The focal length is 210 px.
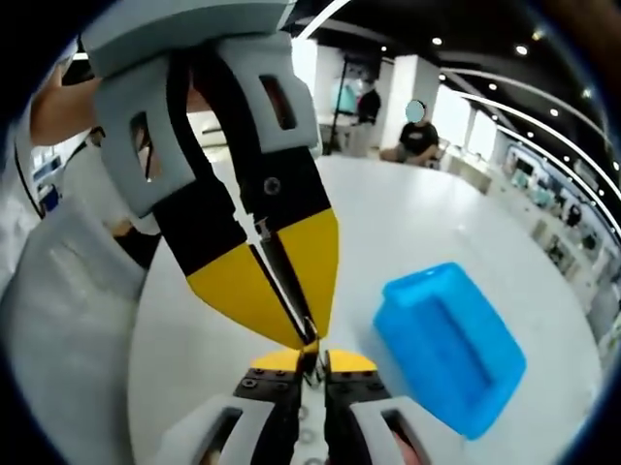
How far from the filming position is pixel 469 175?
7.670 ft

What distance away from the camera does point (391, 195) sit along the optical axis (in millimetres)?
470

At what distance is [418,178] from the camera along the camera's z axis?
637 mm

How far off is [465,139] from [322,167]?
542.5 cm

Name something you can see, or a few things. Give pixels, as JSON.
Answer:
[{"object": "tweezers", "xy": [282, 273]}]

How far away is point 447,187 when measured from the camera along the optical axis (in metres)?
0.64

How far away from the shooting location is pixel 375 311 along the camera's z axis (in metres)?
0.21

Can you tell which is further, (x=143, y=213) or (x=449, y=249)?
(x=449, y=249)

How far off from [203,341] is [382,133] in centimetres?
439.6

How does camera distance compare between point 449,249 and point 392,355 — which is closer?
point 392,355

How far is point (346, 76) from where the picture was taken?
1281mm

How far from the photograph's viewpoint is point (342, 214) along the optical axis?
0.37 m

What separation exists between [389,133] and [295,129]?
4.12 metres

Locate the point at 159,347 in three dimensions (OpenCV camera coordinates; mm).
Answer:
(-152, 99, 144)

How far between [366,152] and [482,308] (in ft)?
8.00

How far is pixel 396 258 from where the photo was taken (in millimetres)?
289

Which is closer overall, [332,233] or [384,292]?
[332,233]

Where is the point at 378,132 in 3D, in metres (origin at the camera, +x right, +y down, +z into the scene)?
(1.349, -2.364, 3.578)
